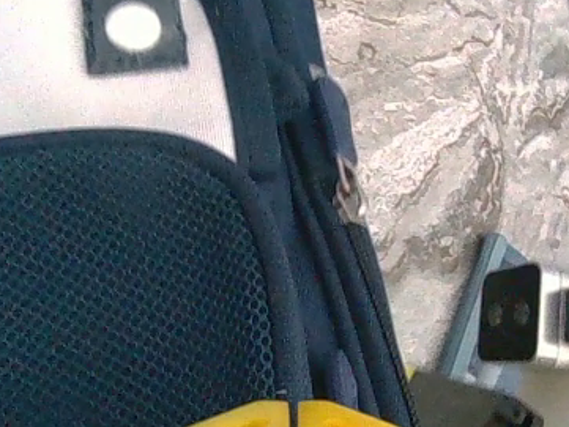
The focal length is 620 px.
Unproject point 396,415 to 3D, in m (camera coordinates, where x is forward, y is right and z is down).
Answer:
(0.141, 0.025, 0.045)

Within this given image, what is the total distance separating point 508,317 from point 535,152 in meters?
0.298

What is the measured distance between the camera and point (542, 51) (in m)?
0.493

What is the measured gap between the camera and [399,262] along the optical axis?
389 millimetres

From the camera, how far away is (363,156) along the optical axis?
14.76 inches

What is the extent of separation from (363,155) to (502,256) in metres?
0.133

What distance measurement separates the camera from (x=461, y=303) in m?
0.417

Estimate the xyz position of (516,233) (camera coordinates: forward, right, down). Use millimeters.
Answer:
(463, 172, 15)

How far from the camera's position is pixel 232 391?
0.395 ft

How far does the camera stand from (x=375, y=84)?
383 mm

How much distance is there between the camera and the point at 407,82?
399 mm

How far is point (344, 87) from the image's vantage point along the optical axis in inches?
14.45

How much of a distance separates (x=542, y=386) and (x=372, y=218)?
16.8 centimetres

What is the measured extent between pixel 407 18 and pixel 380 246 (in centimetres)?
15.0

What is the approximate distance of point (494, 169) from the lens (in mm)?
451

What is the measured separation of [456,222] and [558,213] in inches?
5.07

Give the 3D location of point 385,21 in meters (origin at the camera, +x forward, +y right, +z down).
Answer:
(0.388, 0.063, -0.121)
